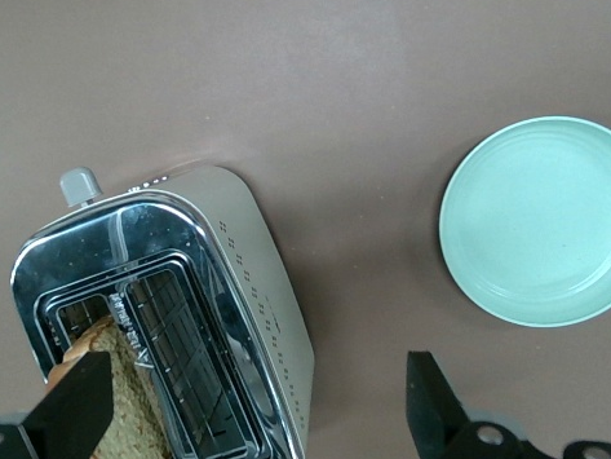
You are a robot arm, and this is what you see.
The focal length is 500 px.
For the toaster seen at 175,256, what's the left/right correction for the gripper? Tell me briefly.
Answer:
Just about 2.6 inches to the left.
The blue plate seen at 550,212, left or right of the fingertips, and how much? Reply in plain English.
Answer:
10.1 inches to the right to line up with the blue plate seen at 550,212.
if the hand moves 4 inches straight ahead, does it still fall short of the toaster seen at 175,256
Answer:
yep
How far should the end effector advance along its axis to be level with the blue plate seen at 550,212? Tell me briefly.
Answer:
12.3 inches forward.
